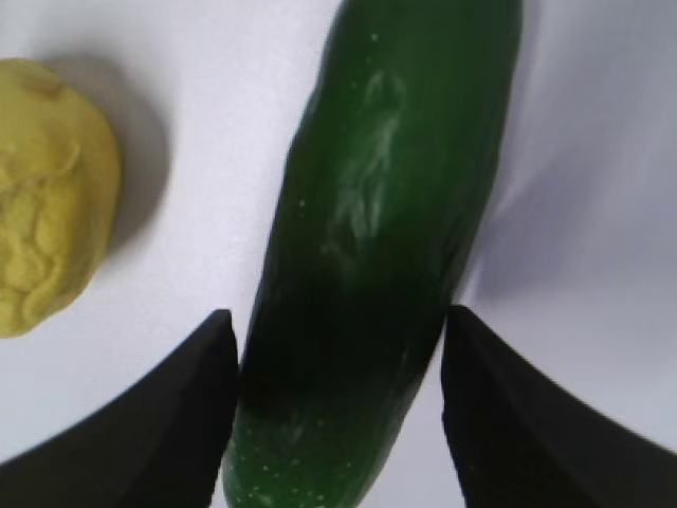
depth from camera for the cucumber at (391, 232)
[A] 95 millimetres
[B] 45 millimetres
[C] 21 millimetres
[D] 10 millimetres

[A]

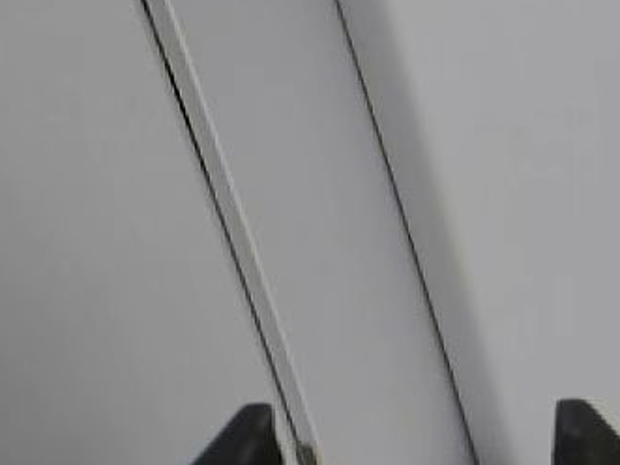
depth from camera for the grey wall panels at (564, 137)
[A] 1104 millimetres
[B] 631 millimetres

[B]

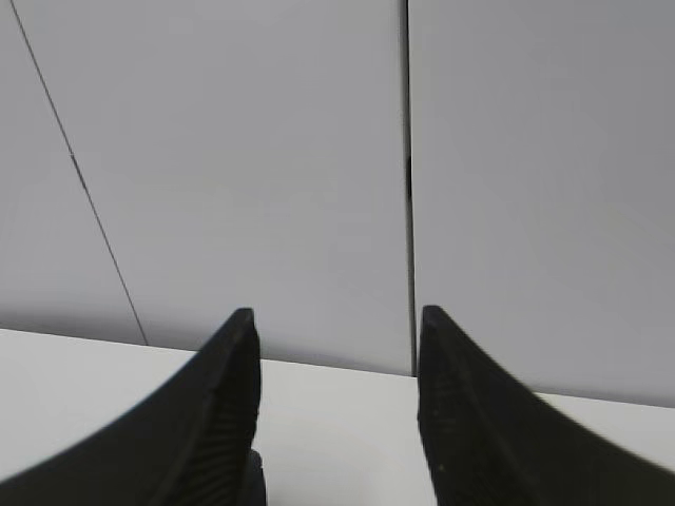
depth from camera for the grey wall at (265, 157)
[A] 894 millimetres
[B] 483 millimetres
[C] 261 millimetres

[B]

